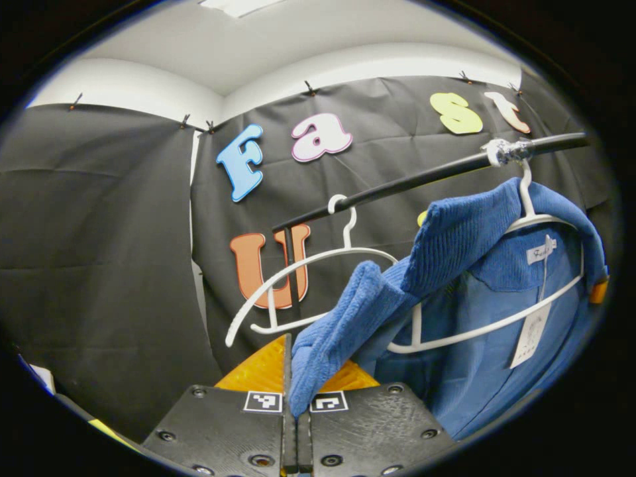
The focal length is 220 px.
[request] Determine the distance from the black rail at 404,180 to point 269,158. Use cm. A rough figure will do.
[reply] 62 centimeters
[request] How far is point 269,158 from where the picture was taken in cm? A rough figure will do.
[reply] 72 centimeters
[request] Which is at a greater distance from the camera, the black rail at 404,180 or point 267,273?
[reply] point 267,273
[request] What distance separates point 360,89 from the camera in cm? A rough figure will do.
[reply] 65 centimeters
